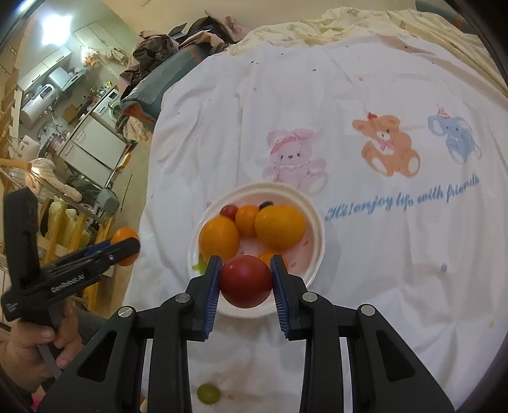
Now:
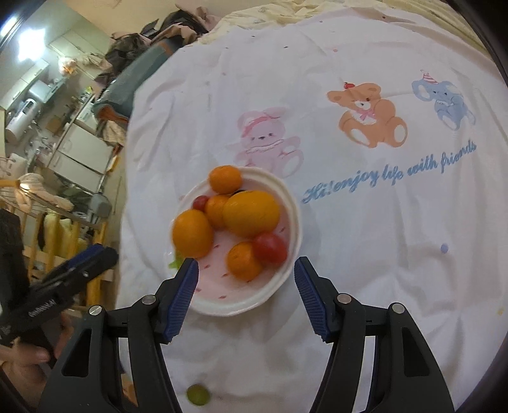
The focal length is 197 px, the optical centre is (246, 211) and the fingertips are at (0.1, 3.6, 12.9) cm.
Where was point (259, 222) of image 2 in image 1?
[287, 234]
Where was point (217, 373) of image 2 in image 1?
[231, 373]
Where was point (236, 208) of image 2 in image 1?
[267, 220]
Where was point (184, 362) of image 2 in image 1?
[198, 362]
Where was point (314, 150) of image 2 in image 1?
[338, 174]
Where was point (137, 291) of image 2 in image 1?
[155, 289]
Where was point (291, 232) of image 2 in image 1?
[315, 245]
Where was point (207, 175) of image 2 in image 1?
[235, 185]
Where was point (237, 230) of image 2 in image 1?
[266, 240]
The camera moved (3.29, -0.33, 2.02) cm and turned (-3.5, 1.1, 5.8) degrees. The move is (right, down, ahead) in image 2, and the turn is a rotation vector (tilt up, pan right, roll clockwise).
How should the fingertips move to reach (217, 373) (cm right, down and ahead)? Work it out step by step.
Match in image 1: (231, 373)
Lens distortion: too large to triangulate
Depth by eye: about 18.3 cm
Right of the camera: about -3.6 cm
Down from the camera: about 20.4 cm
Offset = (right, down, depth) - fingertips = (-3.6, 20.4, 18.3) - (0.1, 3.6, 12.9) = (-3.7, 16.8, 5.4) cm
Between the fingers? no
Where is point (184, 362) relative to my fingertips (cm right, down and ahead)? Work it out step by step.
Match in image 1: (198, 362)
Lens distortion: too large to triangulate
Depth by eye: about 20.6 cm
Right of the camera: about -8.8 cm
Down from the camera: about 21.4 cm
Offset = (right, down, depth) - fingertips = (-8.8, 21.4, 20.6) - (0.1, 3.6, 12.9) = (-8.9, 17.8, 7.7) cm
Between the fingers? no
